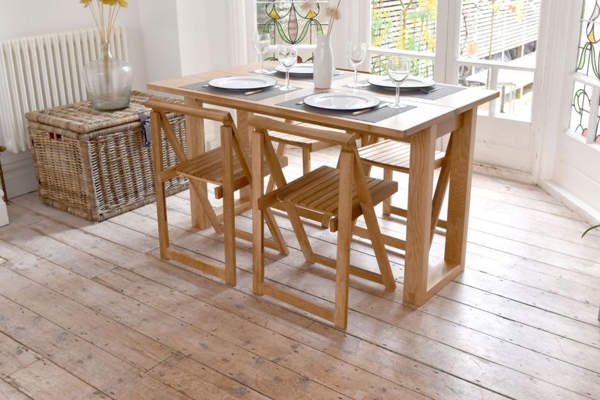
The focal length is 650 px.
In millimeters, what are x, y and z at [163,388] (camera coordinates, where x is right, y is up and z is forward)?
(-460, -633, 2245)

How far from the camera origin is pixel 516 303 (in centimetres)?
270

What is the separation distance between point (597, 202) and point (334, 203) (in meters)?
1.76

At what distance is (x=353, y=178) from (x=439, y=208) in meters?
0.58

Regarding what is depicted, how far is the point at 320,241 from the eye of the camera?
328cm

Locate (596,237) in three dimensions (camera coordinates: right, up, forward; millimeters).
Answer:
(1491, -191, 3237)

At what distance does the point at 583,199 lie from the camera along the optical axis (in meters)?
3.58

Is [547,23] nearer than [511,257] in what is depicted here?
No

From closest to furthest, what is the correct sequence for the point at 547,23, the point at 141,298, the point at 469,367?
the point at 469,367
the point at 141,298
the point at 547,23

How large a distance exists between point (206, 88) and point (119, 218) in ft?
3.42

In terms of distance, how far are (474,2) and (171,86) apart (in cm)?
197

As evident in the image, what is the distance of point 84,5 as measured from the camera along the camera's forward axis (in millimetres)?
3980

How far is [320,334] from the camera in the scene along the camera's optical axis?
251 cm

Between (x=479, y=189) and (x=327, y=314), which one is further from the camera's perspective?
(x=479, y=189)

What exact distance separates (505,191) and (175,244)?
1.98 meters

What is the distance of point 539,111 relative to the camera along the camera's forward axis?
385cm

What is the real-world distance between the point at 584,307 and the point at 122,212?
2.42 m

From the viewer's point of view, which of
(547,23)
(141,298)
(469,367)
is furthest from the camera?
(547,23)

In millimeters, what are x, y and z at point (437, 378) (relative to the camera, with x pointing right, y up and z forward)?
(475, -613, 2253)

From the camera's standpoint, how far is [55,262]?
3137 millimetres

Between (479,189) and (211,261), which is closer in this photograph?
(211,261)

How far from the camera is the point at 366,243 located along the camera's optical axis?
3.25 m

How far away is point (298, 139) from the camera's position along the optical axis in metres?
3.24
